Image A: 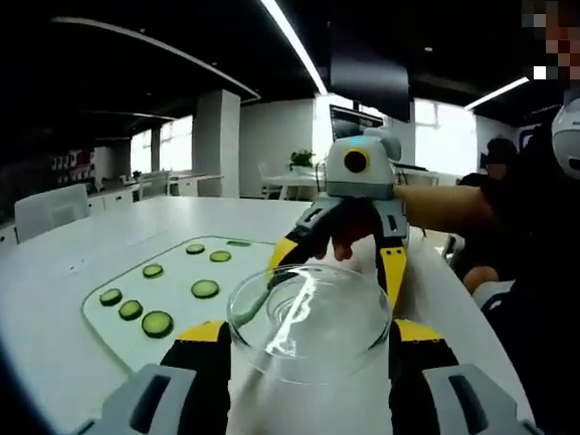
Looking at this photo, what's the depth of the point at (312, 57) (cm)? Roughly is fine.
254
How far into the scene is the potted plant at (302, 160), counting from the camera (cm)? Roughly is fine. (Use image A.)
290
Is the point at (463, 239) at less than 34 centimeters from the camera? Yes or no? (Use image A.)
No
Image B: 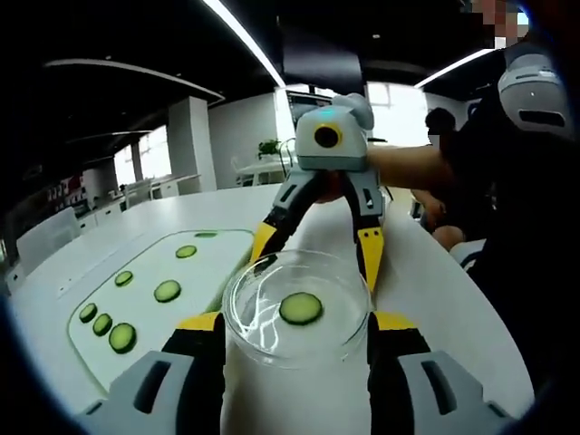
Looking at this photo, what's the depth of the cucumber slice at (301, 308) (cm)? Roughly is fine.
13
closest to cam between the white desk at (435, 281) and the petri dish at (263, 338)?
petri dish
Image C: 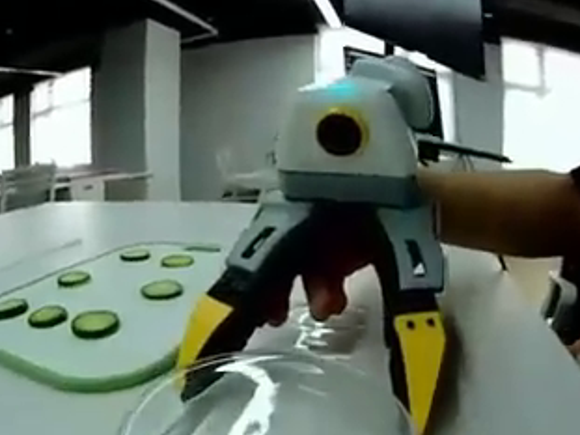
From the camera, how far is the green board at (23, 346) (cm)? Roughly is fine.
19
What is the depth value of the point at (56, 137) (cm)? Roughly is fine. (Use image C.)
503
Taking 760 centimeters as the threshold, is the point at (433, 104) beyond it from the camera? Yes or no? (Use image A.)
No
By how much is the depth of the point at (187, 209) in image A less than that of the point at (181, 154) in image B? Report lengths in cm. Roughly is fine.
288
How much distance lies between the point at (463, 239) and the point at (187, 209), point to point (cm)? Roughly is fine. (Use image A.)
120
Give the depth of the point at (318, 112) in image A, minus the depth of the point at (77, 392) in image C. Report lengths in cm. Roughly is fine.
421
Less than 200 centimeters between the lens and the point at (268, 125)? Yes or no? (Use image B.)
No
